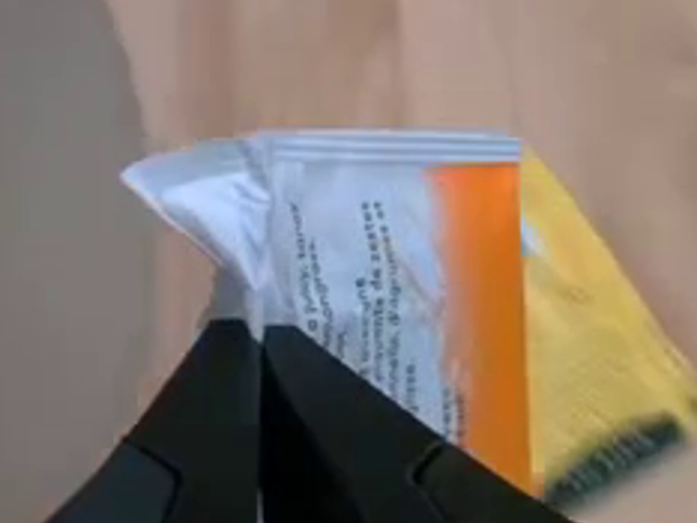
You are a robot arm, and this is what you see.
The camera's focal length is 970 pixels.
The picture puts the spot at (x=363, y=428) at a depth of 79 mm.
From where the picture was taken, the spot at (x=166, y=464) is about 71 mm away.
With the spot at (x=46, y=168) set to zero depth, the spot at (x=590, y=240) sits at 36 mm.
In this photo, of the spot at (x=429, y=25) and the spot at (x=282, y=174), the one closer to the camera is the spot at (x=282, y=174).
